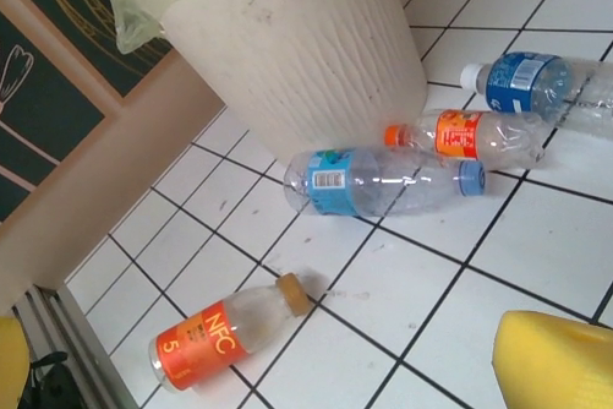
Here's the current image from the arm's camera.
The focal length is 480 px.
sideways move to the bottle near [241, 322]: Left: 0.4 in.
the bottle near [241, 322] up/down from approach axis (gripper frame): Down: 10.3 in.
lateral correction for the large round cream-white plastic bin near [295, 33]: Right.
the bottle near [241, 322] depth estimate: 17.7 in.
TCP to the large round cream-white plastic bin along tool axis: 14.7 in.
